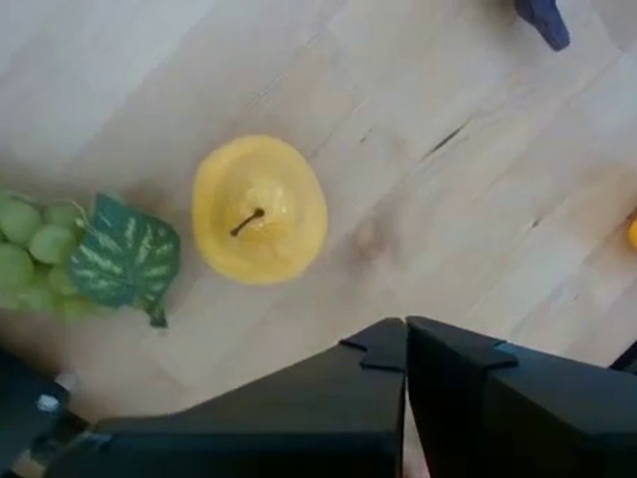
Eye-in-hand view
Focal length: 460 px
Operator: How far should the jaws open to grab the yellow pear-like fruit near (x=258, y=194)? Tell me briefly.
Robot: The yellow pear-like fruit near (x=258, y=194) measures 6.9 centimetres across.
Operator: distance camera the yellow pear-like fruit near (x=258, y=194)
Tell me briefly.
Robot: The yellow pear-like fruit near (x=258, y=194) lies at roughly 20.7 centimetres from the camera.
